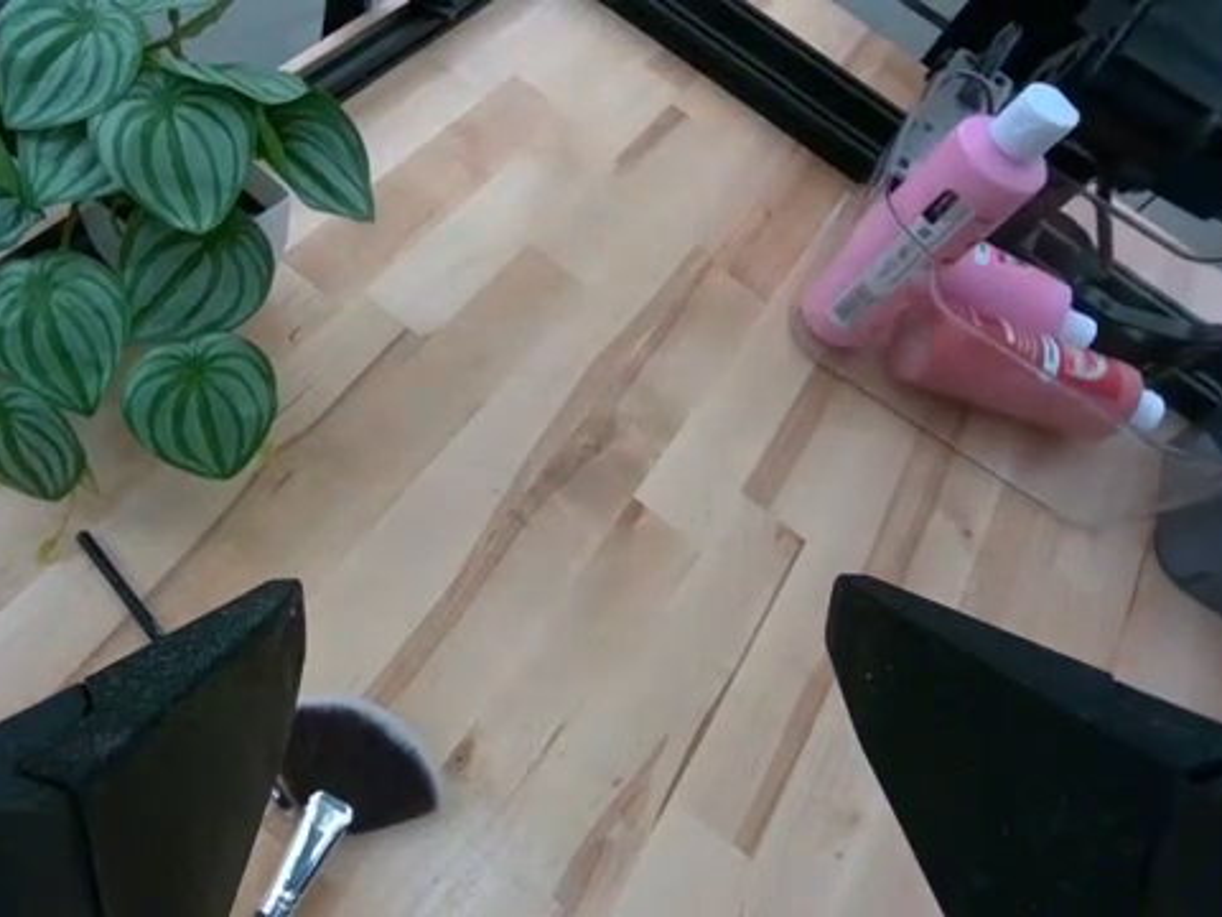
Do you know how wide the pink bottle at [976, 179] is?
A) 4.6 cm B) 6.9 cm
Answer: A
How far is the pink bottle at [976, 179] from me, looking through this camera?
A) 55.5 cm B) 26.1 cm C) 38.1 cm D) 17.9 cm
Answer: C
